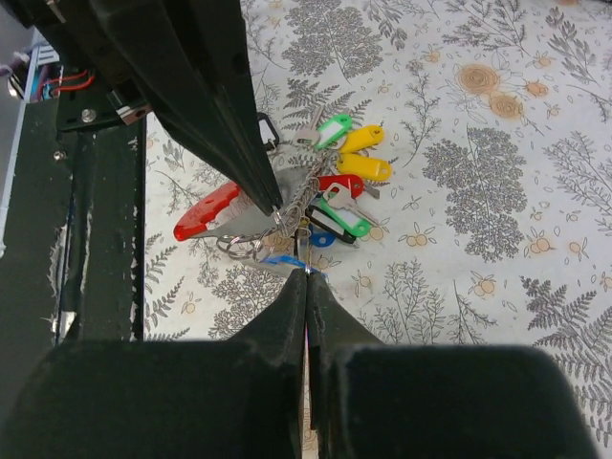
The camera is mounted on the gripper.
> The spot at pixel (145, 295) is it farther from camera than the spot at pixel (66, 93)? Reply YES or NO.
NO.
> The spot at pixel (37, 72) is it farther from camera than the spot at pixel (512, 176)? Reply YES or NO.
YES.
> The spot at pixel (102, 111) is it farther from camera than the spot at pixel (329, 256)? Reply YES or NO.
YES.
